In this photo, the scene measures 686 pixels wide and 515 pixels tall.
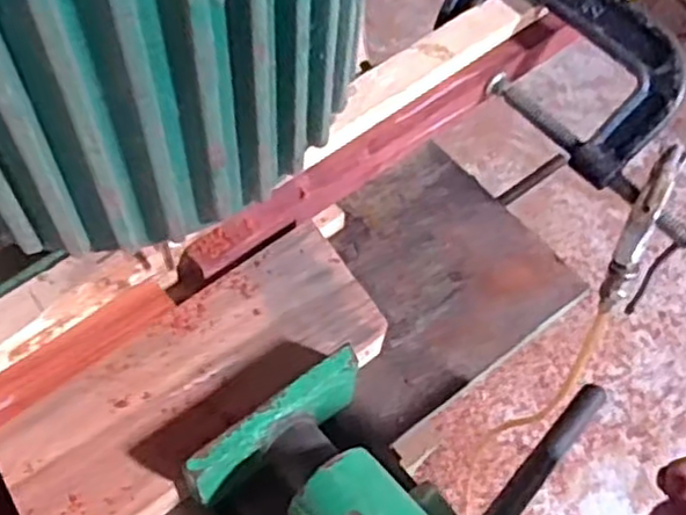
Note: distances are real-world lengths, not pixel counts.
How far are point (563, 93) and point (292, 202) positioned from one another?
1.361m

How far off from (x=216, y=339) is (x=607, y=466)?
1073 millimetres

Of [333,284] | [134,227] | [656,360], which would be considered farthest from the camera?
[656,360]

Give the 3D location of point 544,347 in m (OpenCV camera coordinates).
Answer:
(0.369, 0.168, 1.469)

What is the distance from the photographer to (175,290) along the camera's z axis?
53.6 cm

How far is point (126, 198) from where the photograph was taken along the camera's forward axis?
257 mm

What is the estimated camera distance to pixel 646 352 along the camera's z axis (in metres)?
1.499

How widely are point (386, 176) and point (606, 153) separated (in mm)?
160

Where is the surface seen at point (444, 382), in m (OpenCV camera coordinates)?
(0.070, 0.088, 0.549)

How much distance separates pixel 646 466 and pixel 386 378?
1008 mm

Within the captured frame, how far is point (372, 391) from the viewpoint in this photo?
540 millimetres

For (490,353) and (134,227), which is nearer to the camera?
(134,227)

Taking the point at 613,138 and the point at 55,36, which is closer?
the point at 55,36

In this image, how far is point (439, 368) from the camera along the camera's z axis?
0.551m

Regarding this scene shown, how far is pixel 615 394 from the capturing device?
1479mm

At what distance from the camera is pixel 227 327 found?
49.7 centimetres

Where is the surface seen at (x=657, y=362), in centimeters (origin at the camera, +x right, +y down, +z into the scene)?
(58.2, 19.8, 149.7)

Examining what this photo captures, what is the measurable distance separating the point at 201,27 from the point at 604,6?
1.520ft

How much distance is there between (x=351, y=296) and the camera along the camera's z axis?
1.692 ft

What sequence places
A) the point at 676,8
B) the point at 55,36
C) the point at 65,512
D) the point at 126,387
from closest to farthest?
1. the point at 55,36
2. the point at 65,512
3. the point at 126,387
4. the point at 676,8

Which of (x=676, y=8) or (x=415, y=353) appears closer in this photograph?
(x=415, y=353)

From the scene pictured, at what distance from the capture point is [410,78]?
582mm

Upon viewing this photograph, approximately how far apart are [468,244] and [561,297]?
0.079 m
